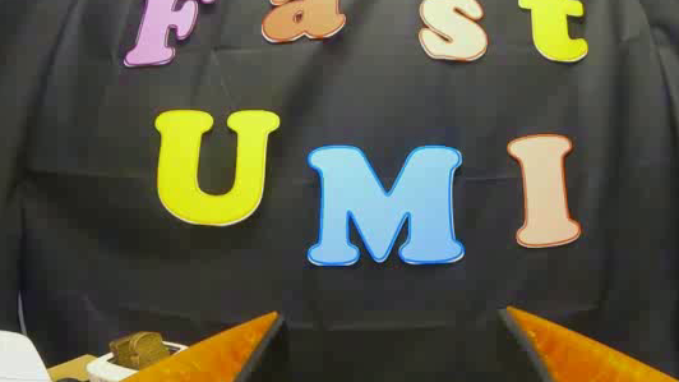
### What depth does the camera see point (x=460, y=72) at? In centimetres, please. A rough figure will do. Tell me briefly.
Close to 104 cm.

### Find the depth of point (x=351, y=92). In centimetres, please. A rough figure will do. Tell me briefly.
Around 105 cm.

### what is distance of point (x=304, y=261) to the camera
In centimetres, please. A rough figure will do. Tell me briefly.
About 101 cm from the camera.

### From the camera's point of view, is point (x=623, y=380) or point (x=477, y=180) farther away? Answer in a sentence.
Point (x=477, y=180) is further.

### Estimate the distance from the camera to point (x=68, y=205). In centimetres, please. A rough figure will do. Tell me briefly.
104 cm.

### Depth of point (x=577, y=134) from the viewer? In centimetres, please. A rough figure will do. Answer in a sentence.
It's roughly 95 cm from the lens.

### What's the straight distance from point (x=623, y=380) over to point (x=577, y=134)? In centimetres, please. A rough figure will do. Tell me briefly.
Around 105 cm, point to point.

